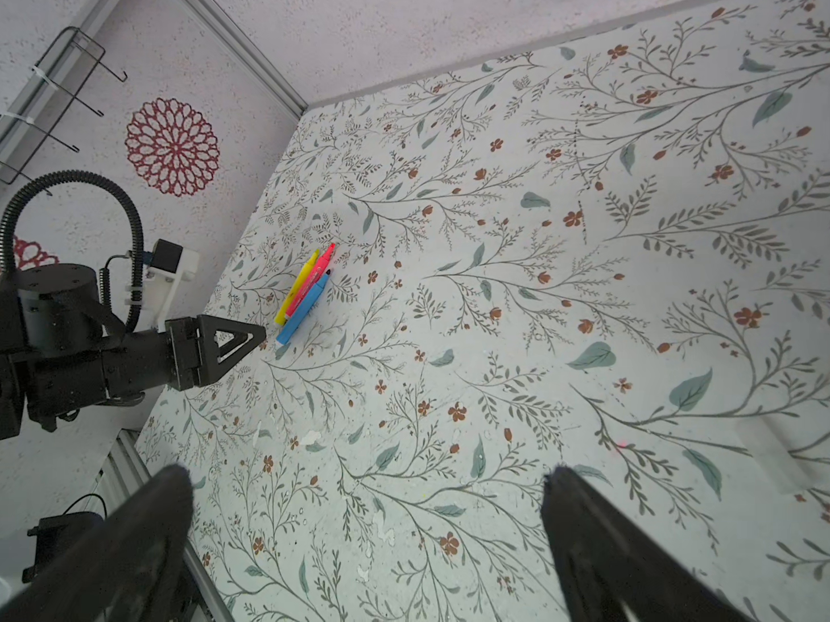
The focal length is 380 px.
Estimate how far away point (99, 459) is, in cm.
71.6
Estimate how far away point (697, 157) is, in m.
0.316
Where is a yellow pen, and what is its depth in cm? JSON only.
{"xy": [306, 270], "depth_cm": 56.9}
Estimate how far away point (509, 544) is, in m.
0.283
